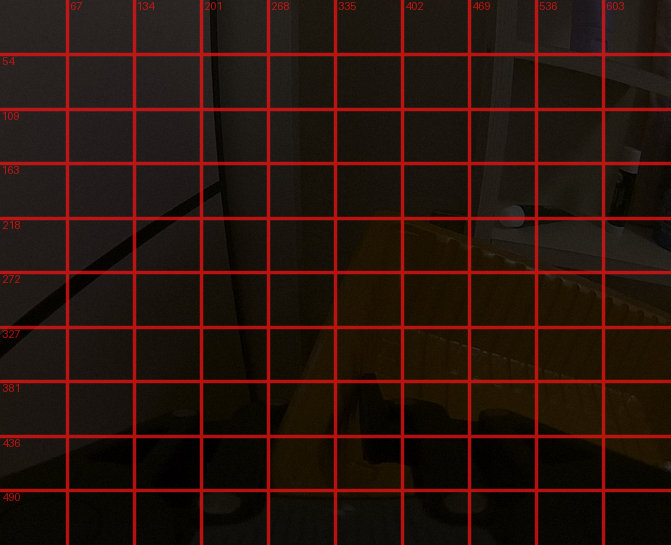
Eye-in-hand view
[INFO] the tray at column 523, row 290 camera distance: 24 centimetres
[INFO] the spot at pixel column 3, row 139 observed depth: 15 centimetres
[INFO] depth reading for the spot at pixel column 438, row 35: 30 centimetres
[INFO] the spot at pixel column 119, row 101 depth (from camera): 22 centimetres
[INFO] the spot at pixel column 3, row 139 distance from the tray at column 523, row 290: 30 centimetres
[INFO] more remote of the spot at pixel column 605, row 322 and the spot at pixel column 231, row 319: the spot at pixel column 231, row 319
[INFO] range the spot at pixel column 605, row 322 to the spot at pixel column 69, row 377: 34 centimetres
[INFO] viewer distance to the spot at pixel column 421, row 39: 30 centimetres
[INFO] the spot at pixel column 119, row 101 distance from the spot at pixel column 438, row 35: 25 centimetres
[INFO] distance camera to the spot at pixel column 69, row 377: 21 centimetres
